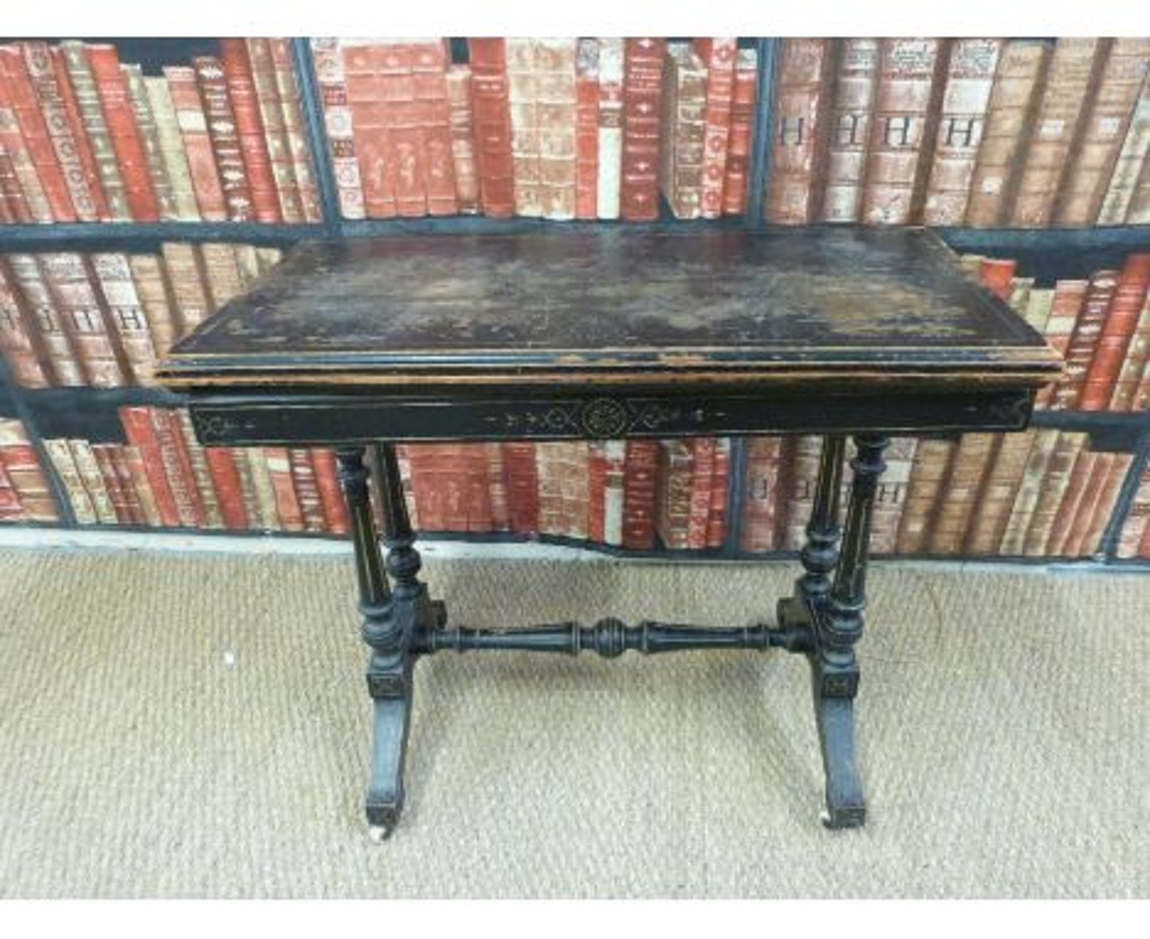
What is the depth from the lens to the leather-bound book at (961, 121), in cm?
135.9
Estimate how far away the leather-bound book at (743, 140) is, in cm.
137.1
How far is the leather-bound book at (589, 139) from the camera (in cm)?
139.6
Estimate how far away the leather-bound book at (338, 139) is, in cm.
141.4
